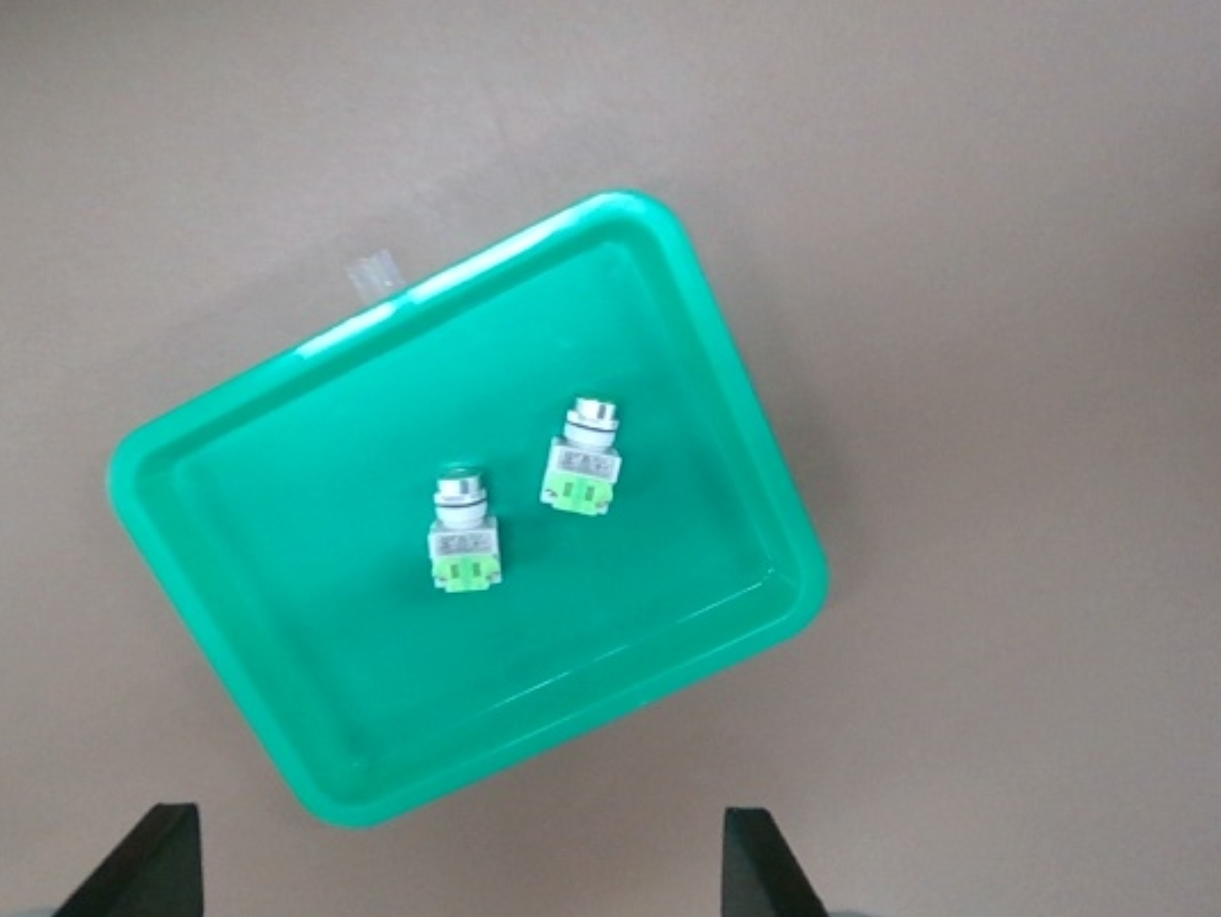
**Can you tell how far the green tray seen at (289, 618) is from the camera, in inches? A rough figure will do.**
Somewhere near 20 in.

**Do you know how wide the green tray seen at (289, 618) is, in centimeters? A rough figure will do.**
About 33 cm, judging by the image.

